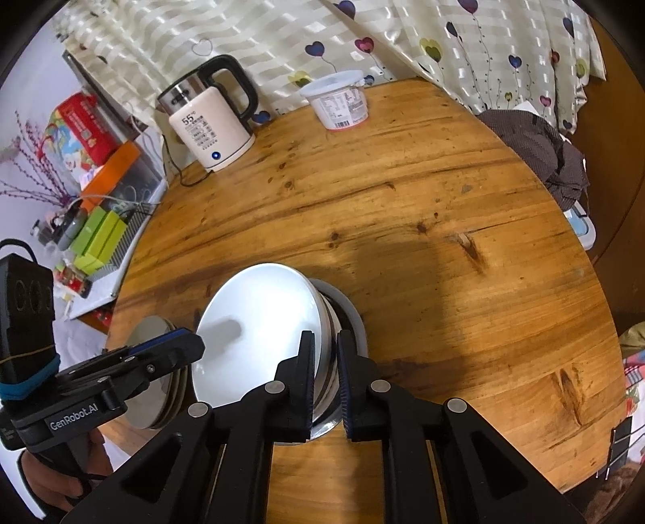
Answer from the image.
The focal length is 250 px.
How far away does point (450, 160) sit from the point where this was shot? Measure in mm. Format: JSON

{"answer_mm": 256}

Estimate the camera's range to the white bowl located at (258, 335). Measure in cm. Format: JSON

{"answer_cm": 17.2}

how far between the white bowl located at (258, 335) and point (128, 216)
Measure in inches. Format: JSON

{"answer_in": 27.8}

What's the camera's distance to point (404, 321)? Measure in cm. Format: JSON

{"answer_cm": 18.8}

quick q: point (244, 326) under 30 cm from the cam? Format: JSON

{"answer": true}

